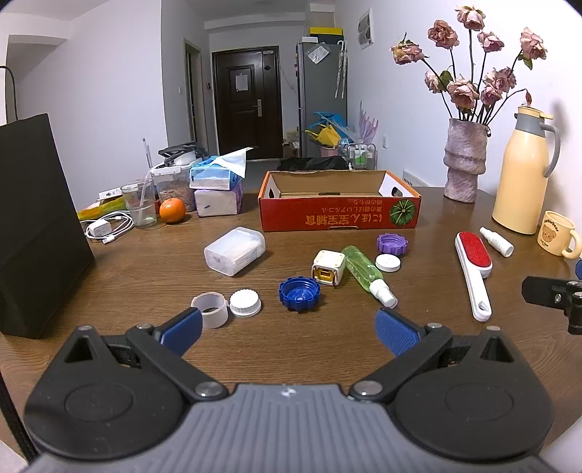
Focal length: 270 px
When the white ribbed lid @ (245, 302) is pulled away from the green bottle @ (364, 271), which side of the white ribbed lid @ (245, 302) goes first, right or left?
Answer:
Left.
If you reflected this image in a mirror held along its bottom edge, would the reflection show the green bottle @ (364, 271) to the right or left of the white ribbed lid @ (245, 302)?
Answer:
Right.
